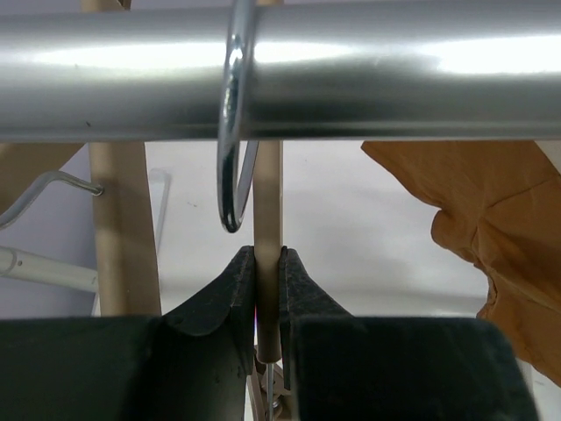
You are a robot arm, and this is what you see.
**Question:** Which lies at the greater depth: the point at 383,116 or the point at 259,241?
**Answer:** point at 259,241

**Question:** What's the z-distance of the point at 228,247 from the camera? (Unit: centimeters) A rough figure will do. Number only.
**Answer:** 52

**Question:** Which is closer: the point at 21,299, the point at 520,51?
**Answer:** point at 520,51

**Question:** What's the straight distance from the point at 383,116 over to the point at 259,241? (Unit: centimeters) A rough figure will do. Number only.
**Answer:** 7

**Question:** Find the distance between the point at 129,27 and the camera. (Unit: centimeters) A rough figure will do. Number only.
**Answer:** 7

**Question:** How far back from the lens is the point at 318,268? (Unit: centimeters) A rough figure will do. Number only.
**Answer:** 49

